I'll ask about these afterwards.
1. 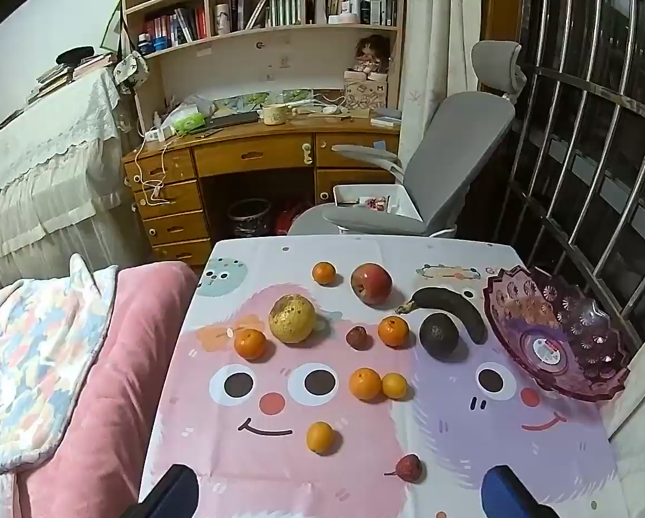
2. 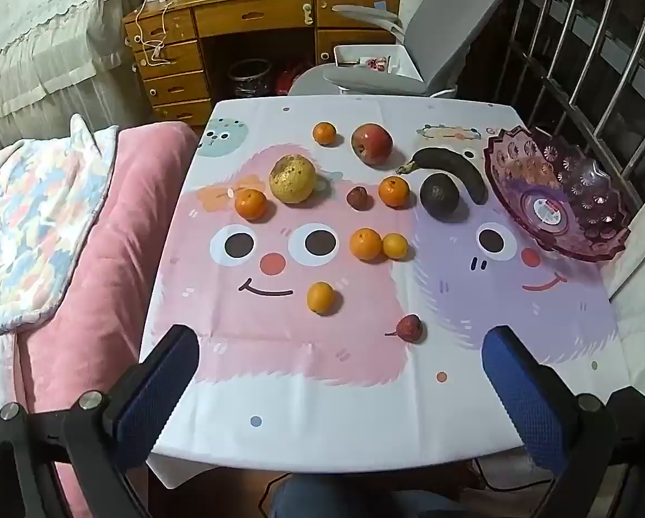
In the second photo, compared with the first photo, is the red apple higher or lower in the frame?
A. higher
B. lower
A
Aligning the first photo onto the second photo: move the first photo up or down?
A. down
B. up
B
